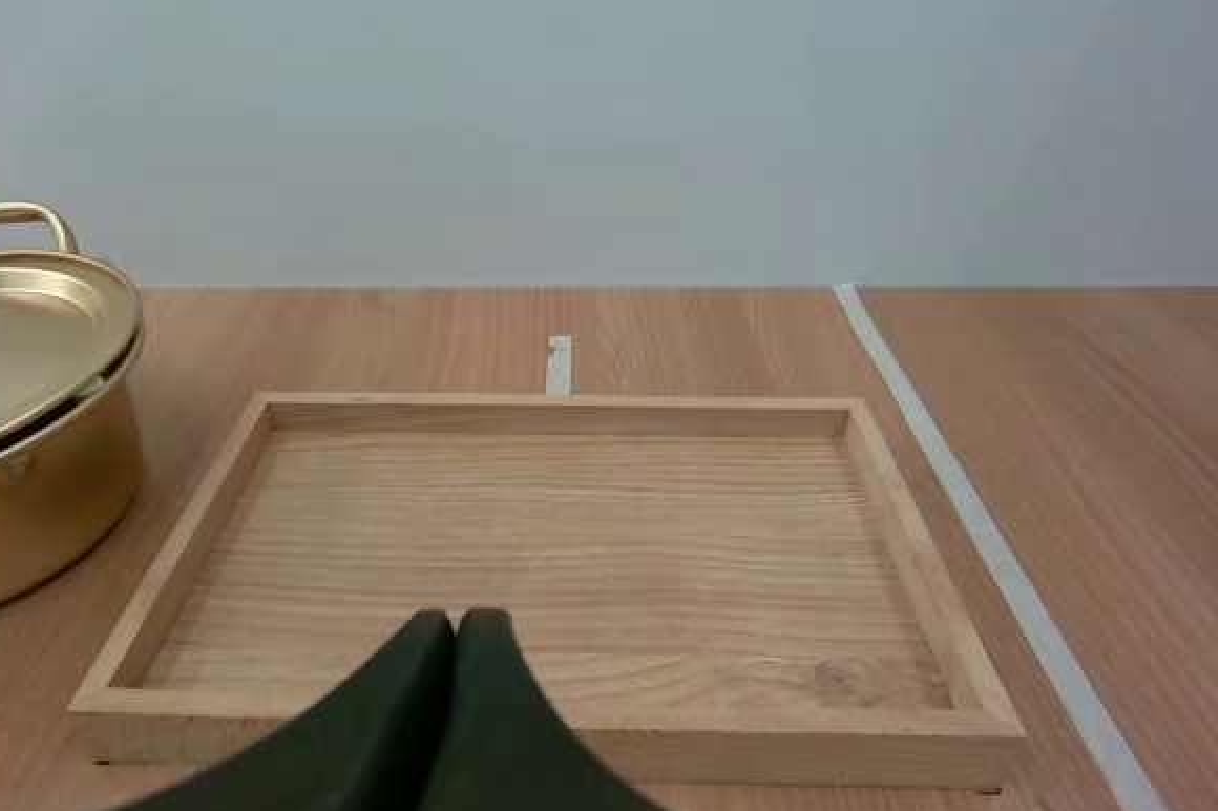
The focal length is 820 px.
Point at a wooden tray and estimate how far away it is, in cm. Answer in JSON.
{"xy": [717, 570], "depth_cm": 28.5}
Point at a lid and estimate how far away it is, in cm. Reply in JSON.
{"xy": [15, 328], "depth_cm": 30.5}
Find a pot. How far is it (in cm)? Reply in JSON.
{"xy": [7, 433], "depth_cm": 24.9}
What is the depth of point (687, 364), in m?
0.411
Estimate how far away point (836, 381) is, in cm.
39.6
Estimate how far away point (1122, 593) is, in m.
0.283
